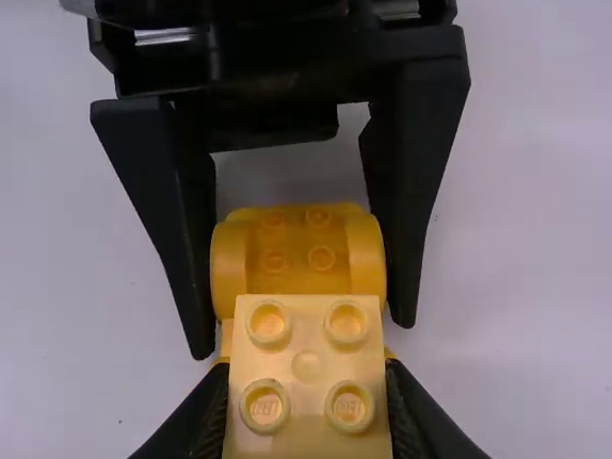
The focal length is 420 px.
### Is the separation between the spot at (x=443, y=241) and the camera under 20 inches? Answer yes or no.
Yes

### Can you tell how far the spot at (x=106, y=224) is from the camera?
6.8 inches

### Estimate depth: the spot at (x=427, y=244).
6.5 inches

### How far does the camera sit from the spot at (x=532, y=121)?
7.7 inches

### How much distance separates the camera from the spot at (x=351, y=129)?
7.6 inches

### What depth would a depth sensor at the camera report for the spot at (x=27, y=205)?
7.0 inches

